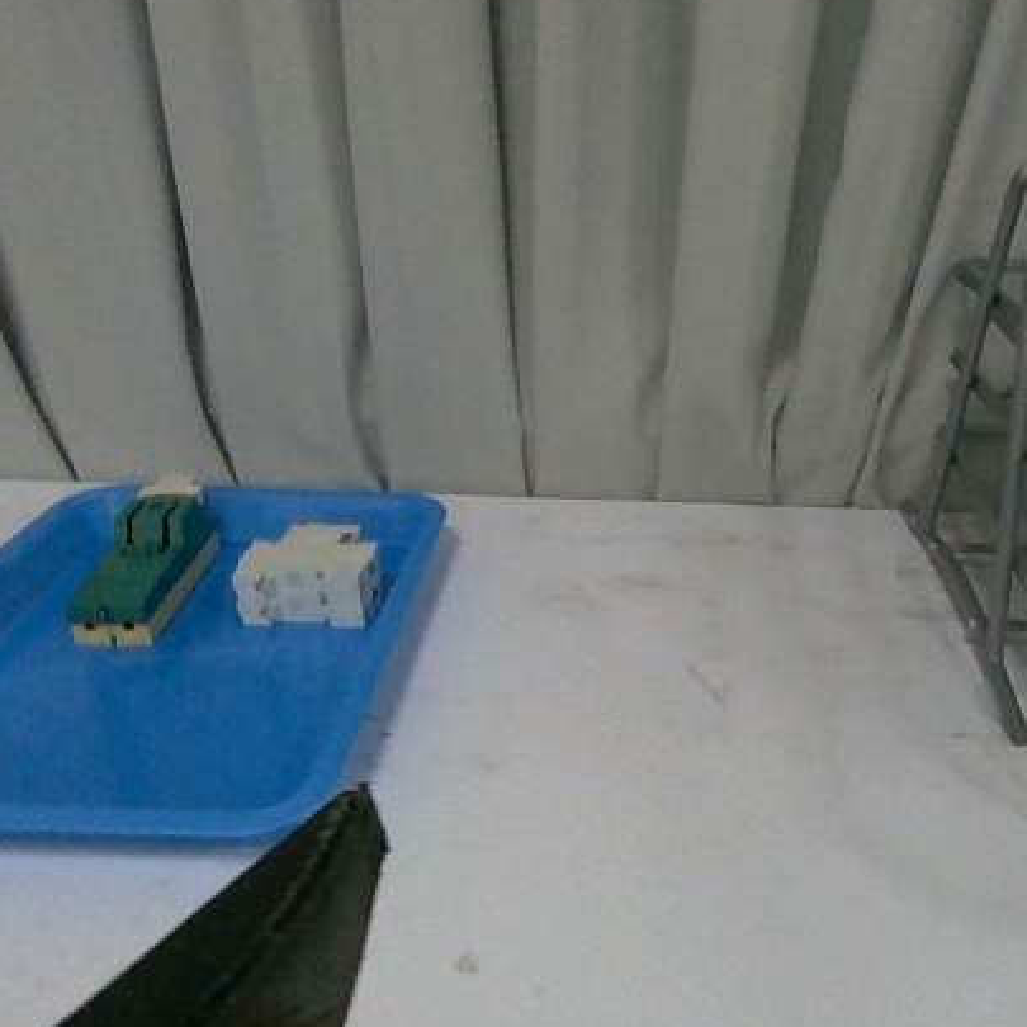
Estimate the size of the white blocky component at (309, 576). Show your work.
Real size ≈ 8.3 cm
Opposite edges: (234, 576), (379, 576)
Size in the image = 379 − 234 = 145 px
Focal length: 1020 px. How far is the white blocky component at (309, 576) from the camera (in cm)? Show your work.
Distance = focal length × real size ÷ size in the image = 1020 × 8.3 ÷ 145 = 58.4 cm
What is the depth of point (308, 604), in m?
0.603
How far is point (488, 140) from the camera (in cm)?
61.8
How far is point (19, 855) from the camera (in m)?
0.445
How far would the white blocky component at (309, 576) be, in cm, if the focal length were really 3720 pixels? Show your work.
Distance = focal length × real size ÷ size in the image = 3720 × 8.3 ÷ 145 = 212.9 cm
